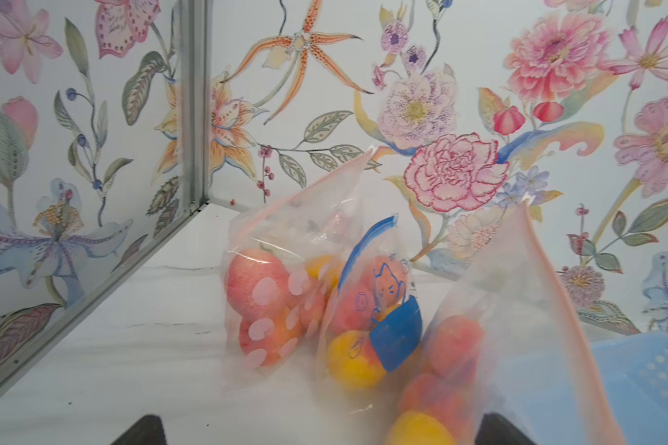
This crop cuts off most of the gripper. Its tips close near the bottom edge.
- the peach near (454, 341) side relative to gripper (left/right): Right.
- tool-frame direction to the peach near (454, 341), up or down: Down.
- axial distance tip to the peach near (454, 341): 0.178 metres.
